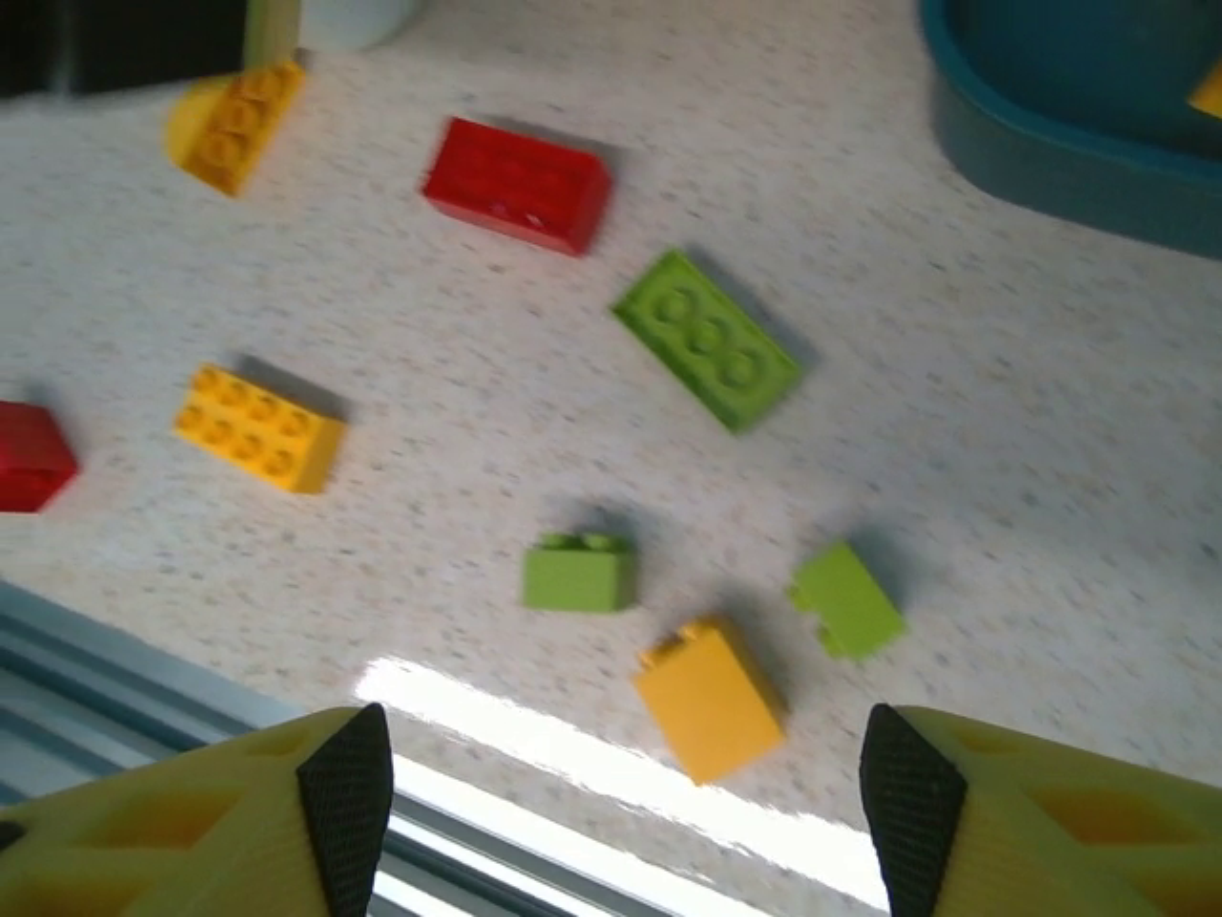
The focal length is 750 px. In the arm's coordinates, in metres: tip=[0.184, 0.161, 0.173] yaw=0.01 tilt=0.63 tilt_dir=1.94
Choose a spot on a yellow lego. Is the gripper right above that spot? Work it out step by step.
Yellow lego: pixel (709, 698)
Where the gripper would land: (745, 632)
Error right in the image: about -0.009 m
Error up in the image: about -0.018 m
Image right, in the arm's axes = (cos(yaw), sin(yaw)) = (cos(0.01), sin(0.01)) = (1.000, 0.010)
Image up, in the arm's axes = (-sin(yaw), cos(yaw)) = (-0.010, 1.000)
Move = error right * image right + error up * image up = -0.009 * (1.000, 0.010) + (-0.018) * (-0.010, 1.000) = (-0.009, -0.018) m
New position = tip + move = (0.184, 0.161) + (-0.009, -0.018) = (0.175, 0.143) m
Distance to move = sqrt((-0.009)^2 + (-0.018)^2) = 0.02012 m
Lined up (within 0.02 m)? 0.02012 >= 0.02, so no
